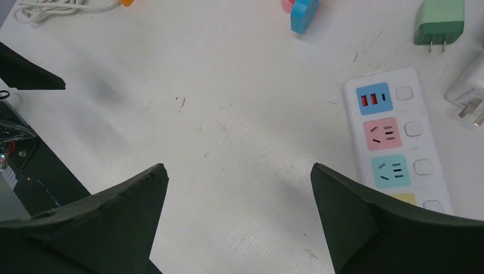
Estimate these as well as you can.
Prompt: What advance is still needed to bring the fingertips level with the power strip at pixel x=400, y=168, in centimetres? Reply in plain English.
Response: Approximately 6.3 centimeters.

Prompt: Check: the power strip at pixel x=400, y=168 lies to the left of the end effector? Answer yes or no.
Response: No.

